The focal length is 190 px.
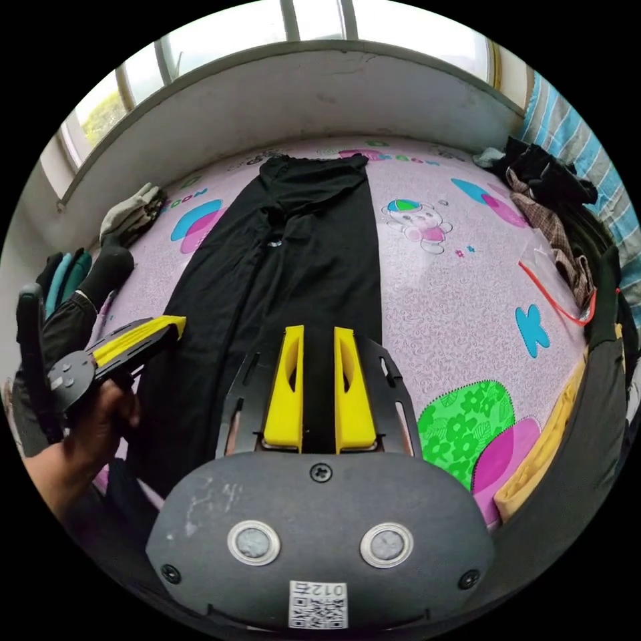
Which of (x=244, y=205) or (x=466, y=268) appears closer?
(x=466, y=268)

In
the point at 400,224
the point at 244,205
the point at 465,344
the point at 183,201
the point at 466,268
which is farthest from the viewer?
the point at 183,201

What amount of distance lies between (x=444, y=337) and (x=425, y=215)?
204mm

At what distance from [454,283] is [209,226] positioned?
394 mm

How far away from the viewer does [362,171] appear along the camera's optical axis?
11.57 inches

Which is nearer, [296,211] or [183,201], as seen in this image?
[296,211]

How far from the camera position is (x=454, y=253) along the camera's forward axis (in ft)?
0.659

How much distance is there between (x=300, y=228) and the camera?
22.6 centimetres

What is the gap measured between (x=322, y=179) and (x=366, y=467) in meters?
0.394

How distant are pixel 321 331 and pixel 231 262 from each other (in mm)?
155

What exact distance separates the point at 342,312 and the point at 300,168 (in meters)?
0.368

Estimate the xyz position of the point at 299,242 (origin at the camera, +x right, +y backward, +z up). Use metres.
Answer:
(-0.025, -0.219, 0.104)

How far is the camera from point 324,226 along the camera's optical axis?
0.228 metres

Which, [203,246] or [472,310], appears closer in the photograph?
[472,310]

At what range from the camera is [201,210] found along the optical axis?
31.2cm

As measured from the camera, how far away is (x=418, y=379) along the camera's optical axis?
0.487 feet

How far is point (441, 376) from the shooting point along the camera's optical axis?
0.145 metres

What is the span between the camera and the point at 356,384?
3.06 inches

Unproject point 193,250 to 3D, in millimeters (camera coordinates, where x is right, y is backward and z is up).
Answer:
(-210, -253, 126)

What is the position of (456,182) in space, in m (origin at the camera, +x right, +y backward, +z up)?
(0.321, -0.287, 0.336)

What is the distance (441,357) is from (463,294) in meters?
0.087

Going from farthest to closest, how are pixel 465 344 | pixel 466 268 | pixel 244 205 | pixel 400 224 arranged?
pixel 244 205 → pixel 400 224 → pixel 466 268 → pixel 465 344

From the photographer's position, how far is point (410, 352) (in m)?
0.159
